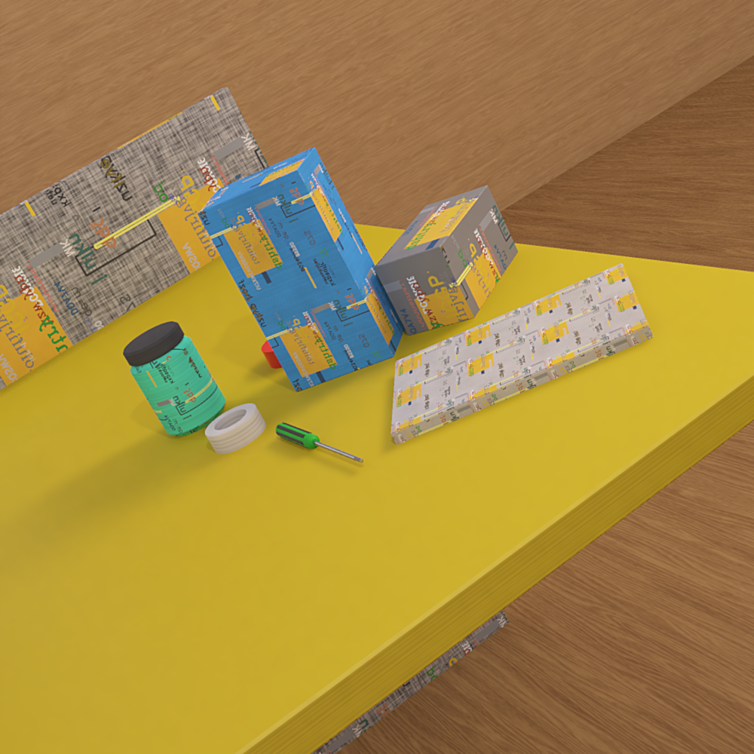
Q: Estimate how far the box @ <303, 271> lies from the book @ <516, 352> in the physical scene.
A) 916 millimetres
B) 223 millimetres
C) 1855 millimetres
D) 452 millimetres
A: B
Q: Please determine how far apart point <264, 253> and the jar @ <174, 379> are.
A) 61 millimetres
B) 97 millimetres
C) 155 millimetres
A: C
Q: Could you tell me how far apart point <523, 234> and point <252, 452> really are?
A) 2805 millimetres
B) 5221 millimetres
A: A
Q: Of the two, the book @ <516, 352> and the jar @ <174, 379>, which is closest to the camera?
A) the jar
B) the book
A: B
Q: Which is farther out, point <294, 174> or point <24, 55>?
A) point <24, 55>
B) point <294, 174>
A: A
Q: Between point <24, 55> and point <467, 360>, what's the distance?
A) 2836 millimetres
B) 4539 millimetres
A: A
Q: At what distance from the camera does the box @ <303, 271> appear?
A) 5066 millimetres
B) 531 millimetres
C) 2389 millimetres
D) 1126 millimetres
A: D
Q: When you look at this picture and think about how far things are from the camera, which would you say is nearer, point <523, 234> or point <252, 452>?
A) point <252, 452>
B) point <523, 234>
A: A
